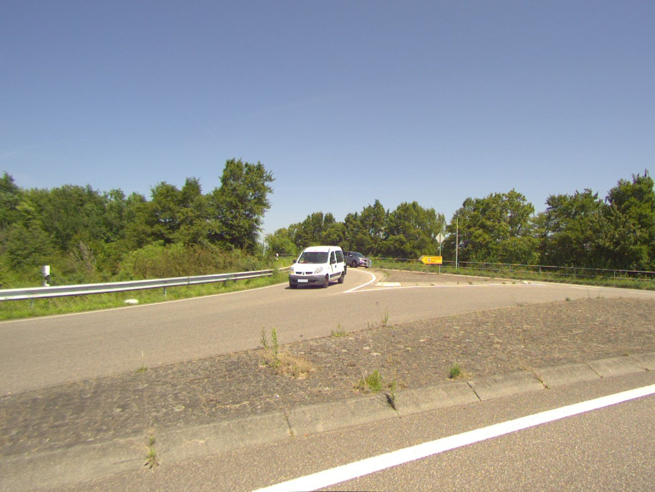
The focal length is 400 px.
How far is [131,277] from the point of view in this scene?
16.2m

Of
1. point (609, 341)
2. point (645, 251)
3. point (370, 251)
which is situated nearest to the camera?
point (609, 341)

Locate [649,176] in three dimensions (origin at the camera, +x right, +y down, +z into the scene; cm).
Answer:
(2762, -577, 3374)

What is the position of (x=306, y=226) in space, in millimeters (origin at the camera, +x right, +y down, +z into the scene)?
(-4039, -3502, 78148)

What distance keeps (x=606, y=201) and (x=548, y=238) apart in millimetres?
5453

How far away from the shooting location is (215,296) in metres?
13.7

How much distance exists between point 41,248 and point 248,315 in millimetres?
35657

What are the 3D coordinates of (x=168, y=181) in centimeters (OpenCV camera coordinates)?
(-1538, -598, 3953)

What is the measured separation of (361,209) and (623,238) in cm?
3555

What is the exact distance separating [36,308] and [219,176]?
2794 cm

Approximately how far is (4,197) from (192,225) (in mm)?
43696

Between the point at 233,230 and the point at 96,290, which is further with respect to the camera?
the point at 233,230

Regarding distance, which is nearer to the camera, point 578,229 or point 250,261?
point 250,261

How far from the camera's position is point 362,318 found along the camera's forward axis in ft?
27.2

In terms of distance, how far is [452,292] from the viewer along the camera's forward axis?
1393cm

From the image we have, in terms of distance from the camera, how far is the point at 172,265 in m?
19.8

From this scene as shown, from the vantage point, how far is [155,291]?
1459cm

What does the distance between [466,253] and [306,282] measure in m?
30.9

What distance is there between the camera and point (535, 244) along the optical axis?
41468 mm

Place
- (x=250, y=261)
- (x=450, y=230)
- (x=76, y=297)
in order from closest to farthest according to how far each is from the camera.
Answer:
(x=76, y=297) → (x=250, y=261) → (x=450, y=230)

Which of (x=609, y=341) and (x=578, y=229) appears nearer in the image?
(x=609, y=341)

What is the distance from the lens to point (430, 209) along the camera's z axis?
5351cm

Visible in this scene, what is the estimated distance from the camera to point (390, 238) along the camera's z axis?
2139 inches
